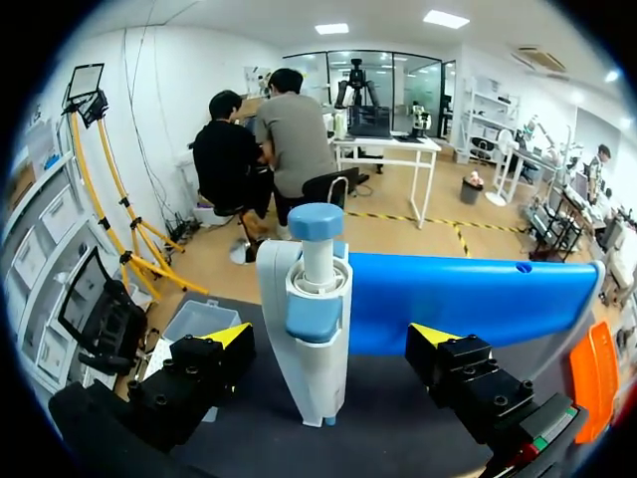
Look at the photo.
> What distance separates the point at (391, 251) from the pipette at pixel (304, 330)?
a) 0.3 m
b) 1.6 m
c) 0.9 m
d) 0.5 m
b) 1.6 m
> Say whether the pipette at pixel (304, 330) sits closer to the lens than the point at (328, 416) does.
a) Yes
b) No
a) Yes
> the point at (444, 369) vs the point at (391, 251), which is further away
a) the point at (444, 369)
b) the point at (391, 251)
b) the point at (391, 251)
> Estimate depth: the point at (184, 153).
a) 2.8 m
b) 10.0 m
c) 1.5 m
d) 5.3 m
c) 1.5 m
